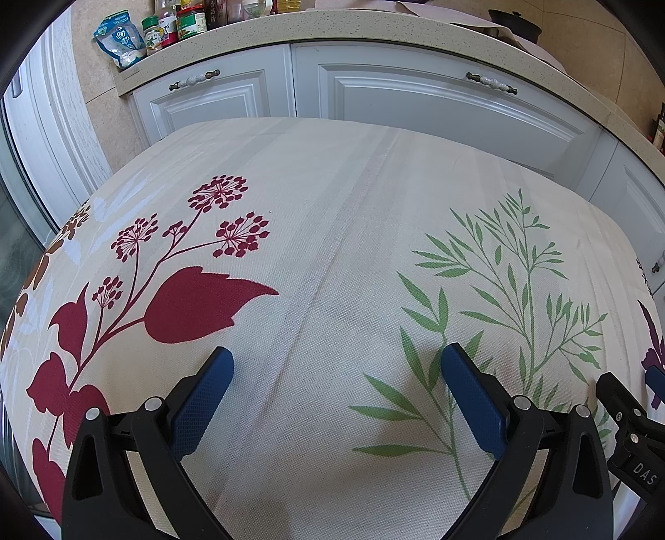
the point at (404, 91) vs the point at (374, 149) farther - the point at (404, 91)
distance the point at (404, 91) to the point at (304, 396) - 516 mm
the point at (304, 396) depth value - 100 mm
